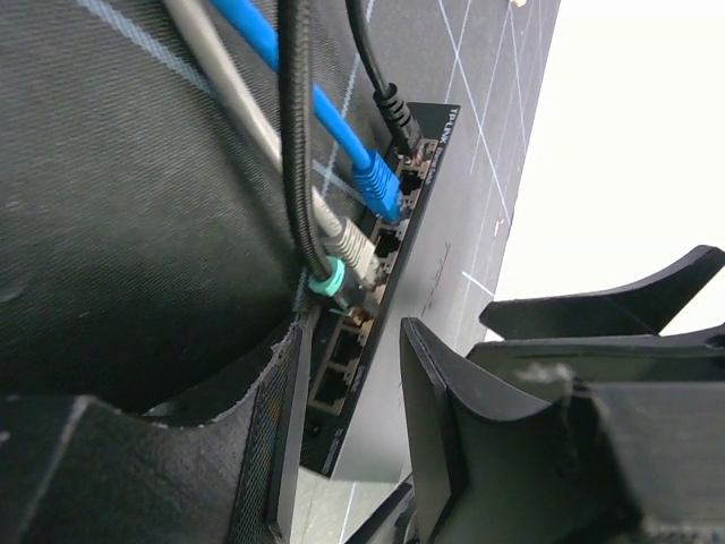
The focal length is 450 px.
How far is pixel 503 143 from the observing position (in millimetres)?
461

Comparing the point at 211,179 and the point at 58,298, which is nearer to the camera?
the point at 58,298

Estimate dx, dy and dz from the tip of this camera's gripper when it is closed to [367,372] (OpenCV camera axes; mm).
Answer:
(5, 16, 5)

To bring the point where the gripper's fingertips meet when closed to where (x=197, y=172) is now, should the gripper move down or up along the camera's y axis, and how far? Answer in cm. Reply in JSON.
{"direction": "up", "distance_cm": 4.1}

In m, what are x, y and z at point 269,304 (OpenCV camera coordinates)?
(-0.029, 0.009, 0.135)

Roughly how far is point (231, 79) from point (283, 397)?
0.072 m

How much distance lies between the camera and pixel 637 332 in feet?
0.751

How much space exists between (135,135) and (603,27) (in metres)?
0.832

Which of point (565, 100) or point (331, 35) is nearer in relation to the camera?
point (331, 35)

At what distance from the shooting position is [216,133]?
10.3 centimetres

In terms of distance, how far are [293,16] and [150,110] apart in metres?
0.035

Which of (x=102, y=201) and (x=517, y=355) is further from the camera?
(x=517, y=355)

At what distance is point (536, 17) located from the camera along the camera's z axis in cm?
49.6

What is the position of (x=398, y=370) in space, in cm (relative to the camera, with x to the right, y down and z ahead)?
(1.4, 4.0, 18.6)

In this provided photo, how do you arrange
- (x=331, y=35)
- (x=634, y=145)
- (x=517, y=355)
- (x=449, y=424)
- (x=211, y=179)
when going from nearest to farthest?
(x=449, y=424) < (x=211, y=179) < (x=331, y=35) < (x=517, y=355) < (x=634, y=145)

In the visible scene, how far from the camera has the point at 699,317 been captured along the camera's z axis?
23.81 inches

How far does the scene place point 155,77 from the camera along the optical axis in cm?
8.5

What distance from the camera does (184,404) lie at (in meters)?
0.079

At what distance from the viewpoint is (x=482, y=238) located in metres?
0.456

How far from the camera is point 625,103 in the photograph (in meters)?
0.673

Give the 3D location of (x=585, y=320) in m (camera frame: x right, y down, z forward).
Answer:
(0.118, 0.024, 0.236)

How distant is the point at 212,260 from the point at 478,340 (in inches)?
20.47

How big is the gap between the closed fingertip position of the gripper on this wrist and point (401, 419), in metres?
0.077

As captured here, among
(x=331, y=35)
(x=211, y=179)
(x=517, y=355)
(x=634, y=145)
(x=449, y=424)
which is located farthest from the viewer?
(x=634, y=145)

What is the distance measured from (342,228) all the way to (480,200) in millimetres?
295

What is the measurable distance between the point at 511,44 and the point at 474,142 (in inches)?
5.00

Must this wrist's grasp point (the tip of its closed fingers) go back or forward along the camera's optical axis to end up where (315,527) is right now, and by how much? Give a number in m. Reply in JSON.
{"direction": "forward", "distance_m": 0.057}
